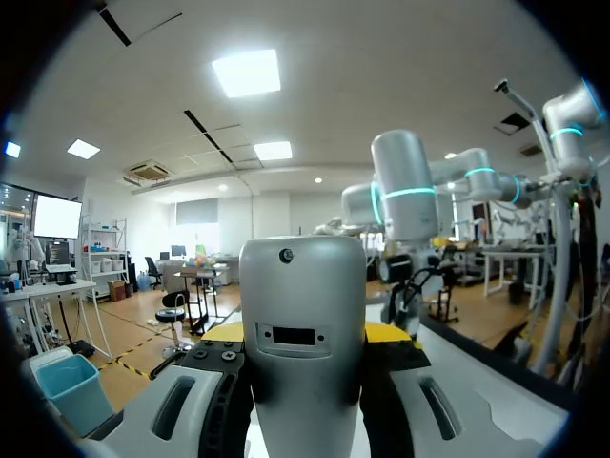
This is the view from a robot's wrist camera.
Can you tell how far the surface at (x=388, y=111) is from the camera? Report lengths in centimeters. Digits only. 211.2
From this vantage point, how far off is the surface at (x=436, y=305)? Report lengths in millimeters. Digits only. 2268
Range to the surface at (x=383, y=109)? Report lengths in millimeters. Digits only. 2087
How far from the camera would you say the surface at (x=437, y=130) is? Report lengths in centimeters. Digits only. 235.0
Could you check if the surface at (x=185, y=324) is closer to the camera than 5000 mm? yes
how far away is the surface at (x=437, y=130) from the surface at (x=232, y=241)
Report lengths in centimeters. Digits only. 495.2
